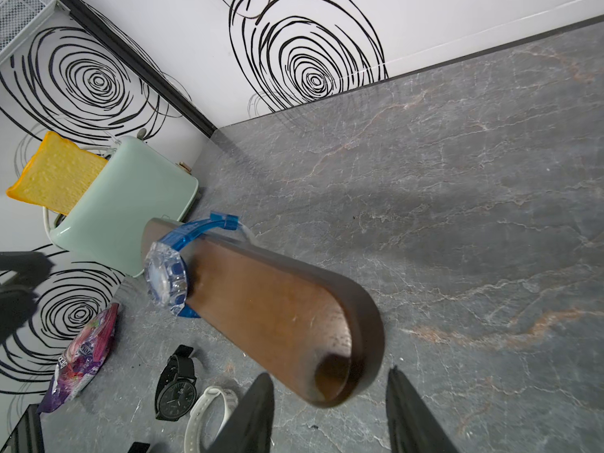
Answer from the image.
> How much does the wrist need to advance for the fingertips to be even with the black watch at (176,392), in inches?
The black watch at (176,392): 5.6 inches.
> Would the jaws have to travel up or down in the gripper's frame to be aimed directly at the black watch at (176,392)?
The gripper should go down.
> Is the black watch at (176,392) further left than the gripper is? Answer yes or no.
Yes.
